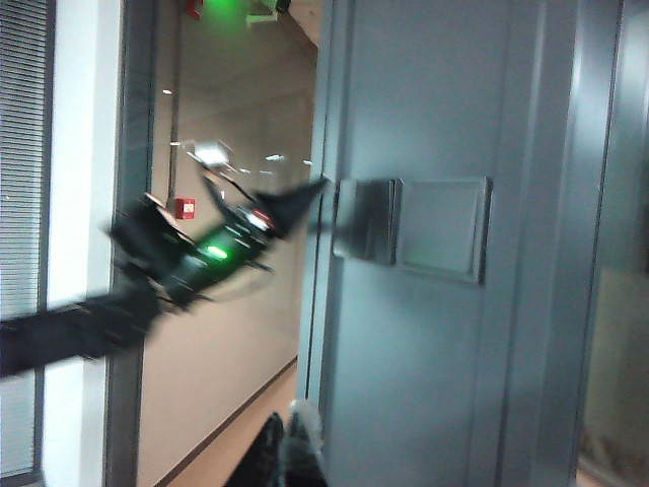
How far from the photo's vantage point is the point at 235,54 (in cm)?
231.4

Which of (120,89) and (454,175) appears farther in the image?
(120,89)

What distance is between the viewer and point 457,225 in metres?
0.398

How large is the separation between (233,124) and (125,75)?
0.977m

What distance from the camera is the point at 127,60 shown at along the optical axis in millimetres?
1402

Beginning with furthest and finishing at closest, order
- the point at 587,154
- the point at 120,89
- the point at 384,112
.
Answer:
the point at 120,89 > the point at 384,112 > the point at 587,154

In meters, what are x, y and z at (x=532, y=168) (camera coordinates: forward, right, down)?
(0.350, 0.153, -0.055)

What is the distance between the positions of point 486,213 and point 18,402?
2.043m

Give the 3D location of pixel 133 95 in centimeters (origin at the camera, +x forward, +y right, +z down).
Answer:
(143.0, -60.8, -45.1)

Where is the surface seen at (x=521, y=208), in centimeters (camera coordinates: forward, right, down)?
(35.7, 14.7, -2.6)

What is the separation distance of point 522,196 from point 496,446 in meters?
0.202

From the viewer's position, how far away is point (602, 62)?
0.336 metres

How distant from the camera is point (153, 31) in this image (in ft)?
4.833

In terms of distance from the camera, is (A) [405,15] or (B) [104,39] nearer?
(A) [405,15]

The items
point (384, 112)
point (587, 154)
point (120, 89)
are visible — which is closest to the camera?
point (587, 154)

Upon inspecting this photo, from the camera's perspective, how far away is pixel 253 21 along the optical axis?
2.435 m

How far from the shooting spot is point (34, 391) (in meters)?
1.827

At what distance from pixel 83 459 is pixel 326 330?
4.392 ft

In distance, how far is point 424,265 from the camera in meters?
0.429

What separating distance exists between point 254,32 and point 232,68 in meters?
0.294

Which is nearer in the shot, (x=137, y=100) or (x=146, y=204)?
(x=146, y=204)

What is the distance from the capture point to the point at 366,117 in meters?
0.499

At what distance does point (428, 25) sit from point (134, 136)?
123.7 centimetres
